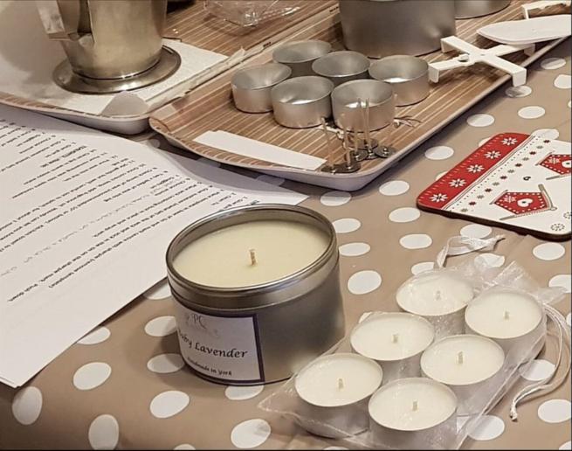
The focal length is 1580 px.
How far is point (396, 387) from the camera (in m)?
0.67
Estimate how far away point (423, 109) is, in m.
0.93
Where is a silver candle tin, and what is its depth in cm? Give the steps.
Pixel: (258, 308)
Opposite edges: (182, 350), (337, 263)
Size in the image = sqrt((337 - 182)**2 + (350 - 263)**2) = 178 px
Actual size ~ 7.9 cm
Distance = focal length * actual size / size in the image = 1580 * 7.9 / 178 = 70.1 cm
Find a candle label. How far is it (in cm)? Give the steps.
Pixel: (220, 345)
Opposite edges: (176, 320), (263, 370)
Size in the image = sqrt((263 - 176)**2 + (370 - 320)**2) = 100 px
Actual size ~ 4.4 cm
Distance = focal length * actual size / size in the image = 1580 * 4.4 / 100 = 69.5 cm
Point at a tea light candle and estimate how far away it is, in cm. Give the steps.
Pixel: (336, 393)
Opposite edges: (309, 431), (363, 357)
Size in the image = sqrt((363 - 309)**2 + (431 - 357)**2) = 92 px
Actual size ~ 3.9 cm
Distance = focal length * actual size / size in the image = 1580 * 3.9 / 92 = 67.0 cm
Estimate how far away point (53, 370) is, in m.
0.74
